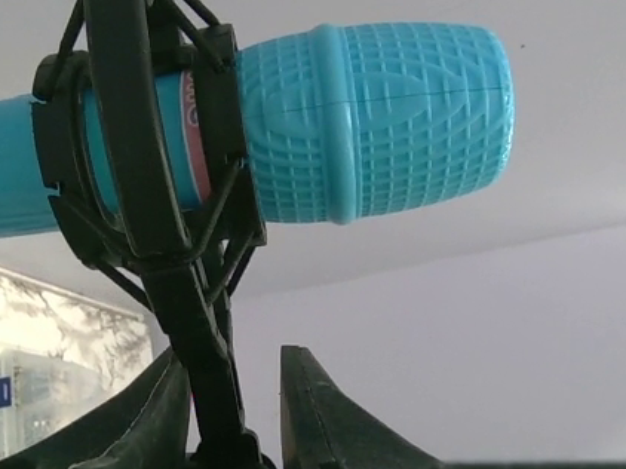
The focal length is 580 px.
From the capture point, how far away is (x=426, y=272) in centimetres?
99.9

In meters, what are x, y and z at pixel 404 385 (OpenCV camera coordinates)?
(0.150, 0.250, 0.960)

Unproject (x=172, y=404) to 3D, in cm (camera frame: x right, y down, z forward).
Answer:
(-2.7, 3.3, 10.8)

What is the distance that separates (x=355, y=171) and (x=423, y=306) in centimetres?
89.4

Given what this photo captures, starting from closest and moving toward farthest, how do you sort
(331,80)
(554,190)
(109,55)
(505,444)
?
(109,55)
(331,80)
(554,190)
(505,444)

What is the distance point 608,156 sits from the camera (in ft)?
2.087

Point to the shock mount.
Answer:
(137, 146)

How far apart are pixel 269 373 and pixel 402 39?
0.910 metres

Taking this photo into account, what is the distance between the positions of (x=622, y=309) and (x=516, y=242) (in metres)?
0.191

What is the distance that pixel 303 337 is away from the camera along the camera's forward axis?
3.266 ft

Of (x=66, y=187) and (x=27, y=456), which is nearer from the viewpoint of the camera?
(x=27, y=456)

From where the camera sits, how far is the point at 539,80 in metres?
0.445

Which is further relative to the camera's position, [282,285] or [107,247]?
[282,285]

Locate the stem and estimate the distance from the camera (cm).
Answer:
(211, 353), 11.7 cm

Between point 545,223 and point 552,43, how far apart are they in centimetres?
52.7

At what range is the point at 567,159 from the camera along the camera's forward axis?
624mm

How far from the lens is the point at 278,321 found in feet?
3.299

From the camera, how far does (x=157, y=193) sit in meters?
0.100

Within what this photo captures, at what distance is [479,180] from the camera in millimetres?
130
